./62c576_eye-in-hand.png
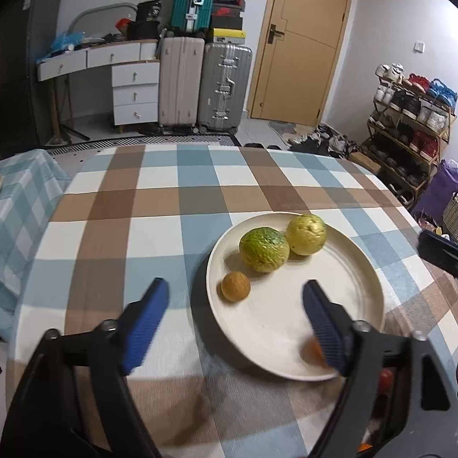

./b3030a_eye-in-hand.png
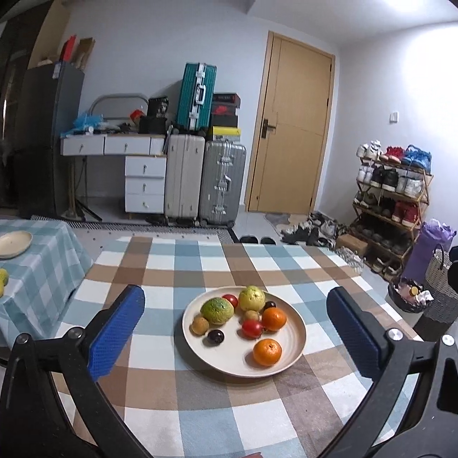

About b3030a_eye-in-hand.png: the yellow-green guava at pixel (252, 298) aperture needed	47 mm
